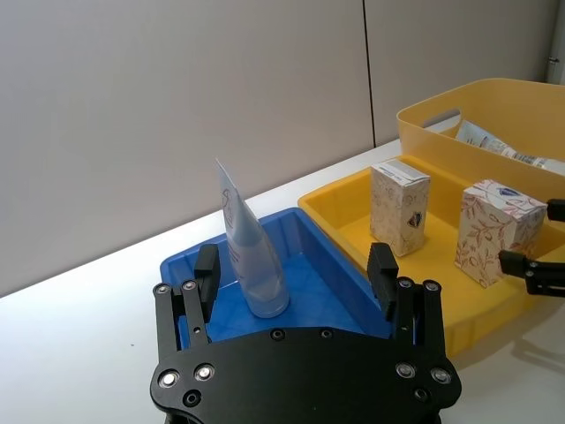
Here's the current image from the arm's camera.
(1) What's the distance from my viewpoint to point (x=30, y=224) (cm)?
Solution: 46.4 cm
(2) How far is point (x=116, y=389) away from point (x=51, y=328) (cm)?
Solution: 14.6 cm
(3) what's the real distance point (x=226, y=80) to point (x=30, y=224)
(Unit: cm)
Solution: 33.0 cm
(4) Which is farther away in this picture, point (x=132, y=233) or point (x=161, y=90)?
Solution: point (x=132, y=233)
